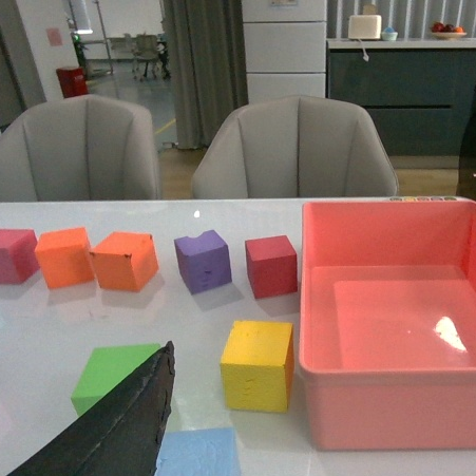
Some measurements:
From the image, the width of the purple block near column 204, row 261 is estimated at 7 cm.
Between the purple block near column 204, row 261 and the yellow cube, the greater distance from the camera belongs to the purple block.
